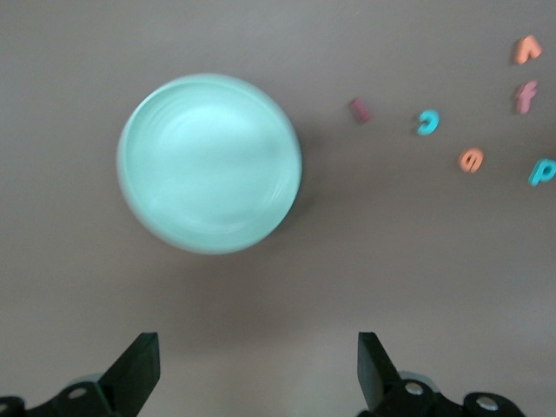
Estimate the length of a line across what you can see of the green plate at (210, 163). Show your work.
True size ≈ 19.8 cm
Edges: (144, 99), (274, 228)
Size in pixels = √((274 − 144)² + (228 − 99)²) = 183 px
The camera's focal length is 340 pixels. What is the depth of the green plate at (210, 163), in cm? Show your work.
Depth = focal length × true size / size in pixels = 340 × 19.8 / 183 = 36.8 cm
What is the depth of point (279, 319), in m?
0.472
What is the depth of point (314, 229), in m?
0.429
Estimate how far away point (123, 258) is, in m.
0.429
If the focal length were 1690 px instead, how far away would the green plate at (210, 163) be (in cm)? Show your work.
Depth = focal length × true size / size in pixels = 1690 × 19.8 / 183 = 182.9 cm
